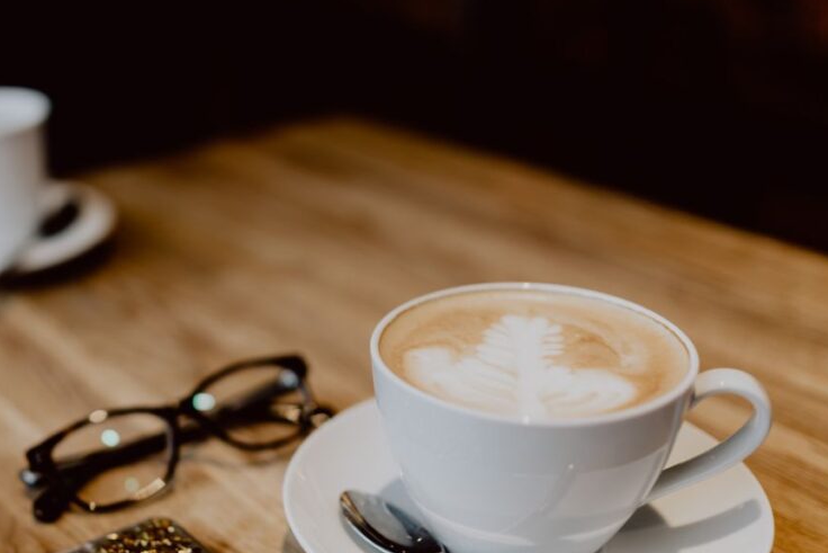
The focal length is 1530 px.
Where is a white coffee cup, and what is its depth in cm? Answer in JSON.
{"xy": [549, 460], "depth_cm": 48.3}
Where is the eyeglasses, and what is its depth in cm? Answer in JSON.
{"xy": [160, 436], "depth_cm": 64.2}
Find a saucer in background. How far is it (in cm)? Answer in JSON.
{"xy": [41, 252], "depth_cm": 82.2}
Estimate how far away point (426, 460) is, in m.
0.506
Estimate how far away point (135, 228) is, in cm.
89.9
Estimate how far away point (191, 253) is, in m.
0.850
